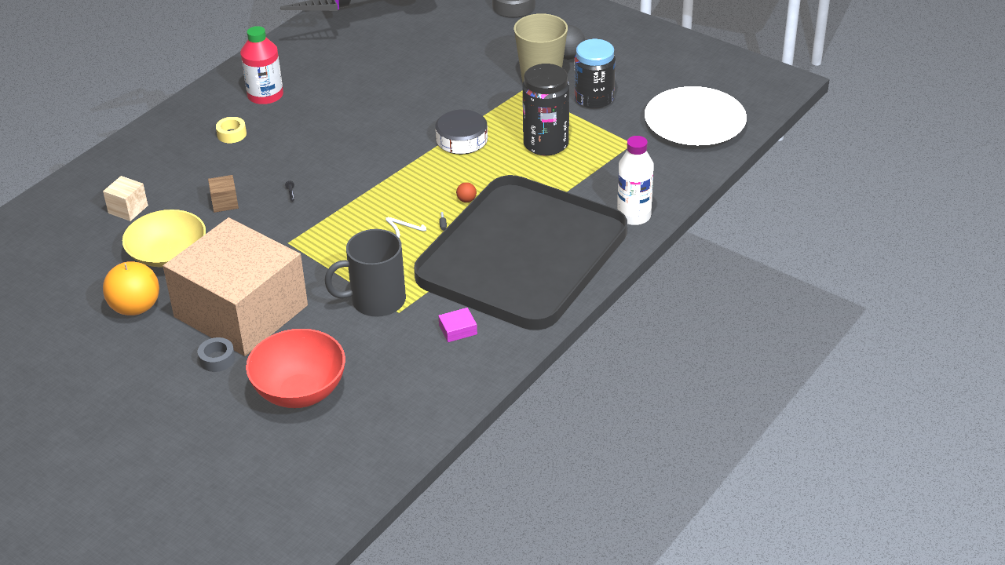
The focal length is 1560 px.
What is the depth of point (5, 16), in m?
4.607
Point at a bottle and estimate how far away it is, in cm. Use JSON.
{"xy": [261, 67], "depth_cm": 260.2}
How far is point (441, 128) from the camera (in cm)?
252.6
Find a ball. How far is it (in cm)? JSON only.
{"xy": [466, 192], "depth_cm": 241.3}
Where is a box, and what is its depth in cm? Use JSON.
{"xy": [236, 285], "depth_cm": 214.9}
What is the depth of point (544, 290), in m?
2.271
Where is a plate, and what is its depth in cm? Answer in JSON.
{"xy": [696, 115], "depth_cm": 259.1}
